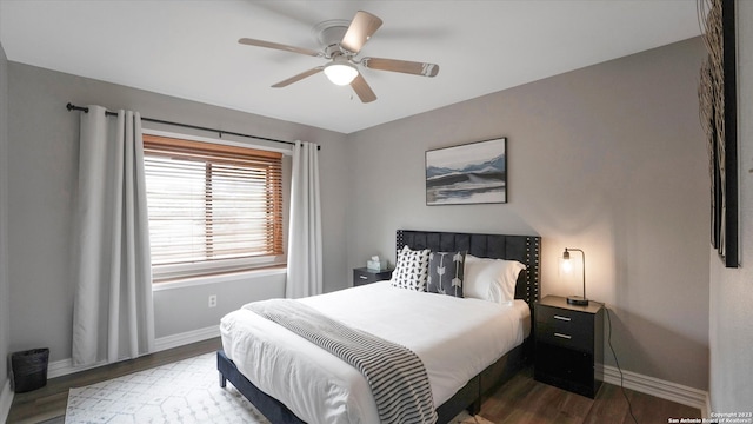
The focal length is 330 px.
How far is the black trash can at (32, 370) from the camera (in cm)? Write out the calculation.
Edges: (29, 349), (29, 391)
Actual span ≈ 32.1 cm
Span in pixels = 391 - 349 = 42 px
Distance from the camera = focal length · actual span / span in pixels = 330 · 32.1 / 42 = 252.2 cm
